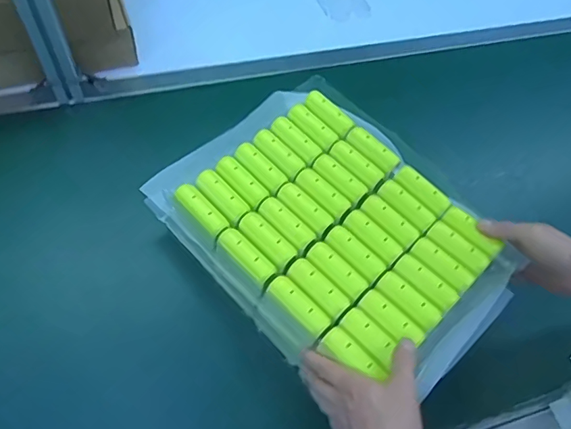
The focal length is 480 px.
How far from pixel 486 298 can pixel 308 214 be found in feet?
0.783

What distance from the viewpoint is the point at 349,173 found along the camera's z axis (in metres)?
0.612

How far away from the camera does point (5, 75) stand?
751 millimetres

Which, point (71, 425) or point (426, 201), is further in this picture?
point (71, 425)

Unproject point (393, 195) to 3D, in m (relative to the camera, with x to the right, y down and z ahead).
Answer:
(0.134, -0.023, 0.600)

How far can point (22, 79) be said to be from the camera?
0.762m

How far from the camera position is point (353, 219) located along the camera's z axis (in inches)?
22.73

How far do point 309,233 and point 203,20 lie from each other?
2.370 ft

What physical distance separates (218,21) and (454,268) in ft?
2.656

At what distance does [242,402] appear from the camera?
1028 mm

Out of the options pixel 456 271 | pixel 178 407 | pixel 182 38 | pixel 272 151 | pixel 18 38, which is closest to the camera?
pixel 456 271

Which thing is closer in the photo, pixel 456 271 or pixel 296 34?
pixel 456 271

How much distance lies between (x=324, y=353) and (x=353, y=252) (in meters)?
0.120

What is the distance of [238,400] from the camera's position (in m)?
1.030

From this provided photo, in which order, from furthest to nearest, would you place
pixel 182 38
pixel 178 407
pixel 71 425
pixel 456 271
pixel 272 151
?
1. pixel 182 38
2. pixel 178 407
3. pixel 71 425
4. pixel 272 151
5. pixel 456 271

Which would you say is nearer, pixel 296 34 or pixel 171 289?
pixel 171 289

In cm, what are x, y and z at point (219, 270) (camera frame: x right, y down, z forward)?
(-8.0, 6.8, 59.0)

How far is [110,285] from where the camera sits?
98.2cm

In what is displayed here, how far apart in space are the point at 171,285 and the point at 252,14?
2.052 ft

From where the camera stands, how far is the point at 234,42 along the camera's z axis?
1123 mm

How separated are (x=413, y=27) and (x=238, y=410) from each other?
1.011m

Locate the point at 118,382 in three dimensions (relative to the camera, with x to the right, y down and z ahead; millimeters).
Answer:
(-331, 334, 961)

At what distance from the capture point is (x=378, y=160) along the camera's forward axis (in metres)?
0.623
